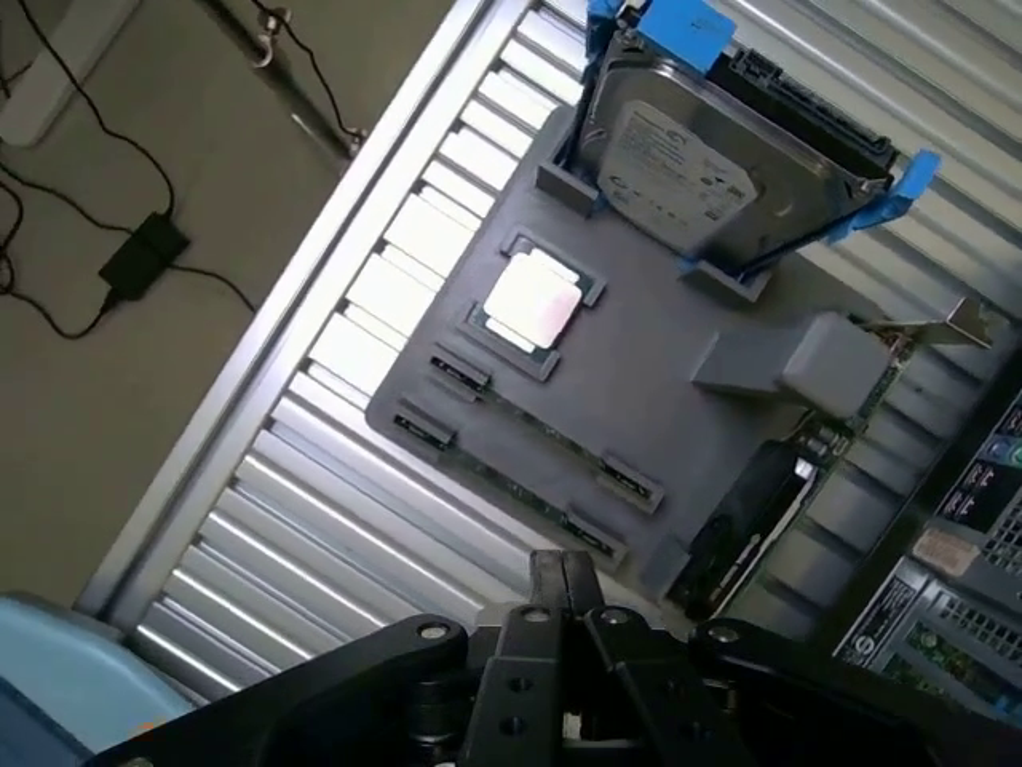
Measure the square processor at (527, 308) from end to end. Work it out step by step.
Actual size ≈ 4.8 cm
Edges: (509, 339), (557, 261)
Apparent size = √((557 - 509)² + (339 - 261)²) = 92 px
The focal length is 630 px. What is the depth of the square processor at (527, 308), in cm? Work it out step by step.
Distance from the camera = focal length · actual size / apparent size = 630 · 4.8 / 92 = 32.9 cm
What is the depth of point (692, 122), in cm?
21.4
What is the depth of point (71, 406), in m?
1.214
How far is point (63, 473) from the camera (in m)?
1.221
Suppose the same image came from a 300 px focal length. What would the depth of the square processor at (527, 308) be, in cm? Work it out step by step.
Distance from the camera = focal length · actual size / apparent size = 300 · 4.8 / 92 = 15.7 cm
